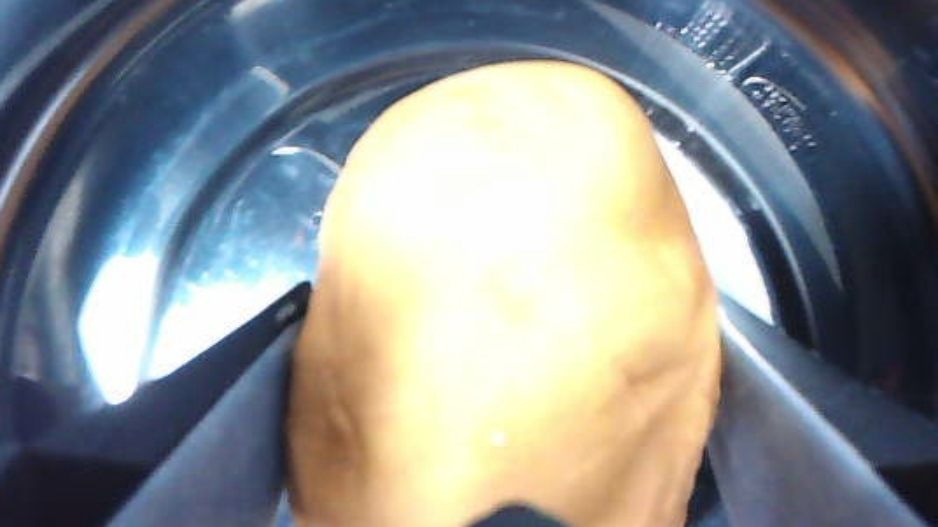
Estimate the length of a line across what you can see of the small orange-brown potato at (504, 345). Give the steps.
Physical span ~ 5.5 cm
Edges: (504, 63), (504, 503)
Span in the image = 503 - 63 = 440 px
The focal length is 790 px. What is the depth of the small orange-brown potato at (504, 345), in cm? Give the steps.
Depth = focal length * physical span / span in the image = 790 * 5.5 / 440 = 9.9 cm
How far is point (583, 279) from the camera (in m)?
0.094
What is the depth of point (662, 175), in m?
0.106
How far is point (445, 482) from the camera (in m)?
0.088
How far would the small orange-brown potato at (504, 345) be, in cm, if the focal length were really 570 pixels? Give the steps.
Depth = focal length * physical span / span in the image = 570 * 5.5 / 440 = 7.1 cm
